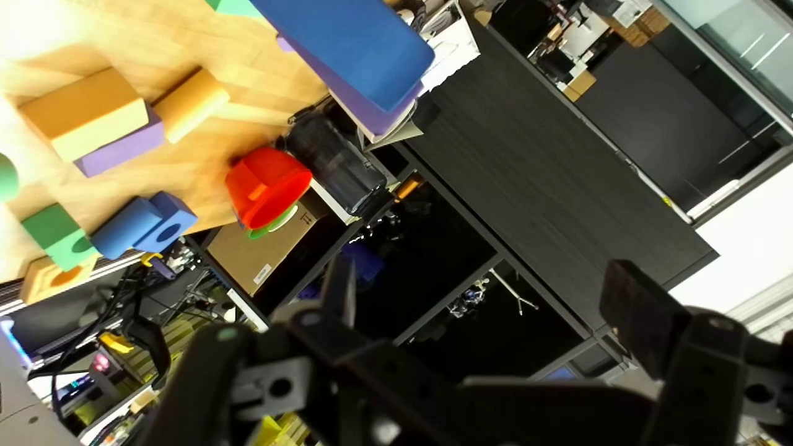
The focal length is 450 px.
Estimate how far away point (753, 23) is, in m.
2.76
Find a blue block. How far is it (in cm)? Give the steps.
Position in the image: (180, 218)
Opposite edges: (134, 246), (182, 202)
Size in the image = √((182 - 134)² + (246 - 202)²) = 65 px
True size ≈ 8.2 cm
Distance from the camera = focal length × true size / size in the image = 450 × 8.2 / 65 = 56.8 cm
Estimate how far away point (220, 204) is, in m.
0.80
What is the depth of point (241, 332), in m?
0.11
